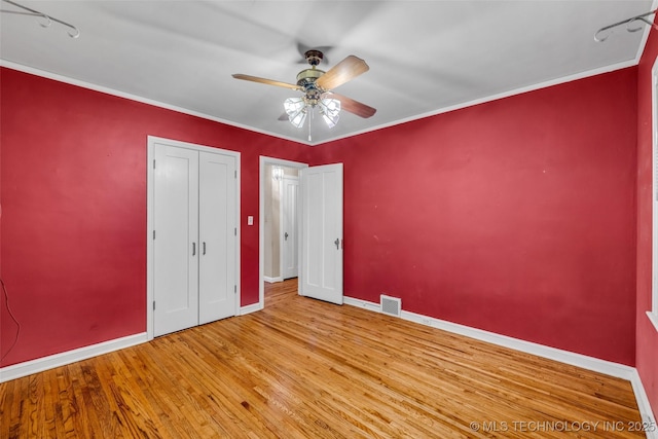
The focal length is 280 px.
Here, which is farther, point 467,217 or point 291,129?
point 291,129

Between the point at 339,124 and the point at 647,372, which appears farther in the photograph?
the point at 339,124

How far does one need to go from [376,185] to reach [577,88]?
2310 millimetres

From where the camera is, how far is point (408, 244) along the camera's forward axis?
3.78m

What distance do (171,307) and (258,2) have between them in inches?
126

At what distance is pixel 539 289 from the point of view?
9.15 feet

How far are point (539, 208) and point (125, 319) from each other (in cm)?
440

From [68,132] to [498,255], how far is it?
4479mm

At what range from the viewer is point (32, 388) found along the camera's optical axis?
2.27m

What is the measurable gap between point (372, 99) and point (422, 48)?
3.20 feet

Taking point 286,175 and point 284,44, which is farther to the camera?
point 286,175

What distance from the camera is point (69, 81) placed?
267 cm

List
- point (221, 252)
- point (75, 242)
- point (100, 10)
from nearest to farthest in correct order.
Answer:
point (100, 10) < point (75, 242) < point (221, 252)

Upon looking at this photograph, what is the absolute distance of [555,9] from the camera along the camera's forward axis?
5.83 feet

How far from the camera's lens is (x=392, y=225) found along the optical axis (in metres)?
3.94

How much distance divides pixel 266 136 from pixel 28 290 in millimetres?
3122

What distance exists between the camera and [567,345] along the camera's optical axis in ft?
8.69

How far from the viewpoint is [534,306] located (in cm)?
282

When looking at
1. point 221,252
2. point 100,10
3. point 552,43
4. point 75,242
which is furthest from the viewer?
point 221,252

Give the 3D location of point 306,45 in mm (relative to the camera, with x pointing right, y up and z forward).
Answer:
(-166, 1308, 2121)

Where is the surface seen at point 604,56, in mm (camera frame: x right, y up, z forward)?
(2234, 1328, 2289)

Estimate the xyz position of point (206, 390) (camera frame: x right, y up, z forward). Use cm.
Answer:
(-98, -136, 225)

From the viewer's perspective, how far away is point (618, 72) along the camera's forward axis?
2.42 metres
